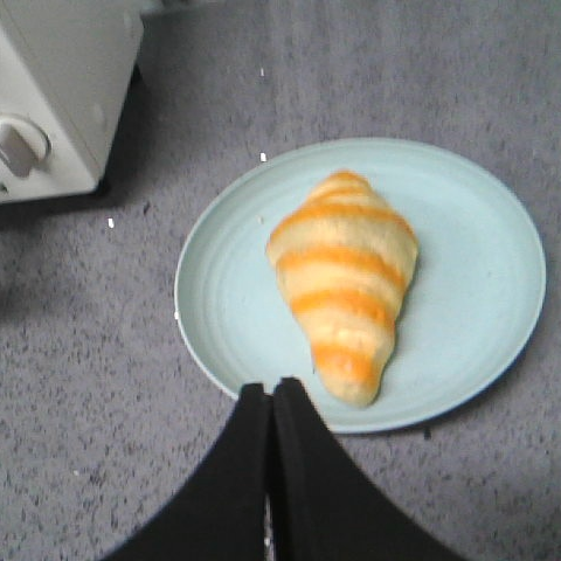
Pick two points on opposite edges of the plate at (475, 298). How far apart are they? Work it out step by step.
Real size ≈ 19.6 cm
Opposite edges: (196, 224), (527, 338)
Size in the image = √((527 − 196)² + (338 − 224)²) = 350 px
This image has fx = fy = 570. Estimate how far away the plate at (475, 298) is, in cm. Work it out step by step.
Distance from the camera = focal length × real size ÷ size in the image = 570 × 19.6 ÷ 350 = 31.9 cm
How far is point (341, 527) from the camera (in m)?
0.067
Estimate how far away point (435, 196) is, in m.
0.355
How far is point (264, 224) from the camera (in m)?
0.373
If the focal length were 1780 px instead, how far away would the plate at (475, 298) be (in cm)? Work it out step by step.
Distance from the camera = focal length × real size ÷ size in the image = 1780 × 19.6 ÷ 350 = 99.7 cm
